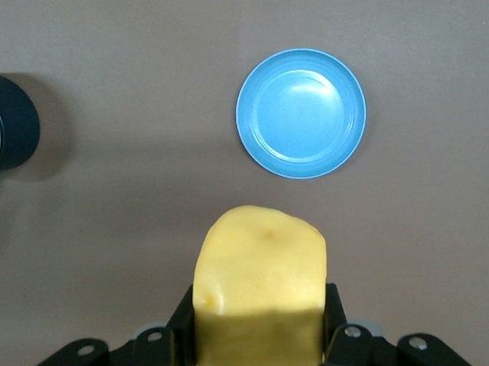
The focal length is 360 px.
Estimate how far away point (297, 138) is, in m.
0.565
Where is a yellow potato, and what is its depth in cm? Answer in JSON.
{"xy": [260, 274], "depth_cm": 13.0}
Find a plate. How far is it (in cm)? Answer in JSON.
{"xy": [301, 103], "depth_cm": 55.5}
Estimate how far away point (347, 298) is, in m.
0.625
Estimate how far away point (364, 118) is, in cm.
53.8
